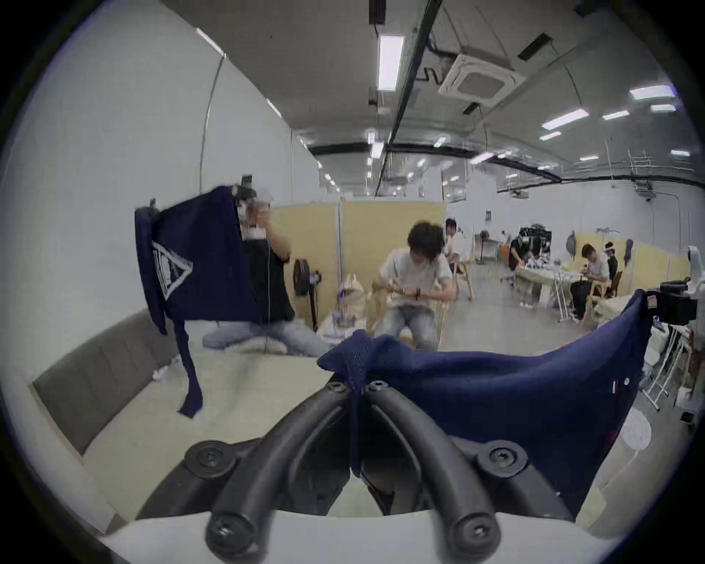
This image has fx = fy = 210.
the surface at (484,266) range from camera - 5941 millimetres
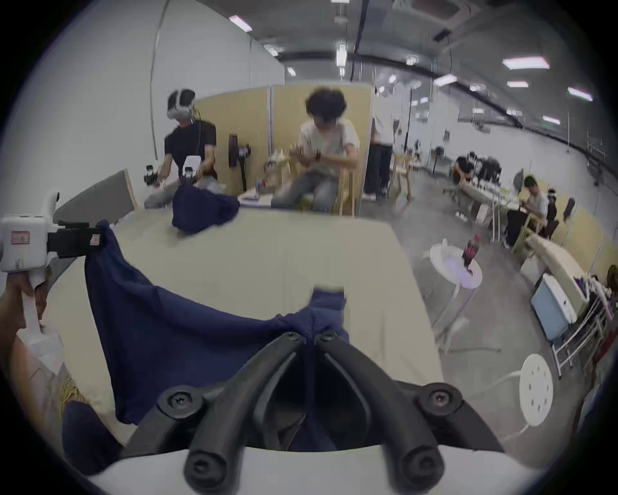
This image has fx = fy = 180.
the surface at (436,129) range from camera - 4798 millimetres
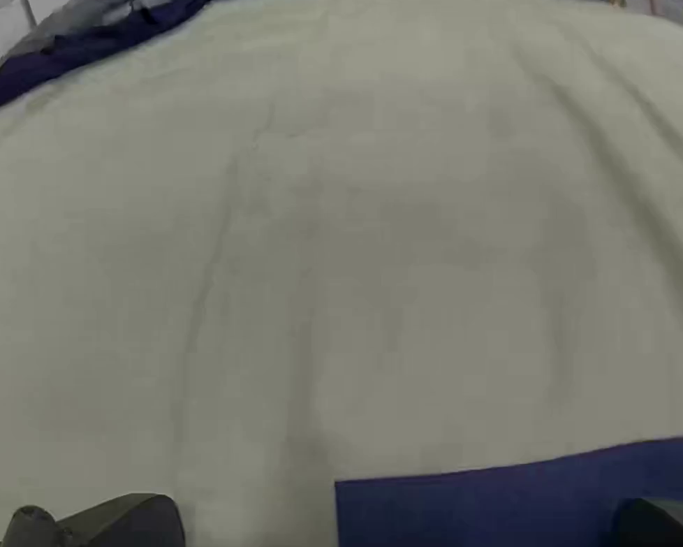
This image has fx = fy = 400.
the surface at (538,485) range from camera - 82 millimetres
